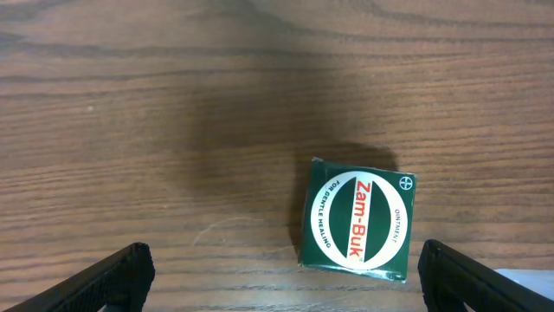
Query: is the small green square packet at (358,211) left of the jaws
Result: nope
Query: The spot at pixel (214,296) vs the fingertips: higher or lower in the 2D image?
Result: lower
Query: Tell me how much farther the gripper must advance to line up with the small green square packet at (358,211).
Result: 61 millimeters
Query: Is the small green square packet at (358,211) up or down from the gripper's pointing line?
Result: down
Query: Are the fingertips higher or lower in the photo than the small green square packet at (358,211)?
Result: lower
